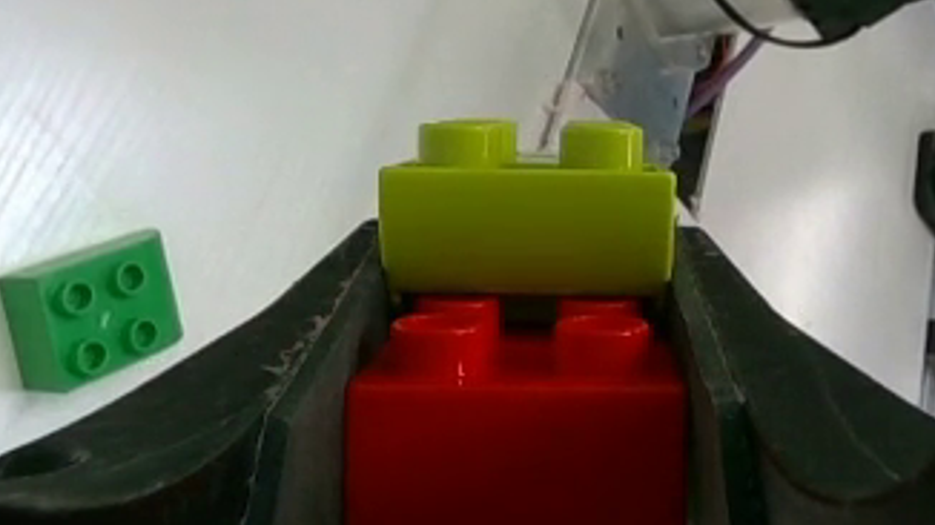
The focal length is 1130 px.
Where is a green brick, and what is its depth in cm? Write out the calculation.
Pixel: (93, 308)
Endpoints: (73, 252), (110, 370)
Apparent size = √((110 - 73)² + (370 - 252)²) = 124 px
True size ≈ 3.2 cm
Distance = focal length × true size / apparent size = 1130 × 3.2 / 124 = 29.2 cm
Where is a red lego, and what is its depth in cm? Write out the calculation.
Pixel: (511, 457)
Endpoints: (348, 444), (684, 444)
Apparent size = 684 - 348 = 336 px
True size ≈ 3.1 cm
Distance = focal length × true size / apparent size = 1130 × 3.1 / 336 = 10.4 cm
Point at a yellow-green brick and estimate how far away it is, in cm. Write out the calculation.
Pixel: (480, 219)
Endpoints: (380, 207), (675, 207)
Apparent size = 675 - 380 = 295 px
True size ≈ 3.2 cm
Distance = focal length × true size / apparent size = 1130 × 3.2 / 295 = 12.3 cm
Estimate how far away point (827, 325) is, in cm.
73.8
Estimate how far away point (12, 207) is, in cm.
29.8
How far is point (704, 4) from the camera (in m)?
0.563
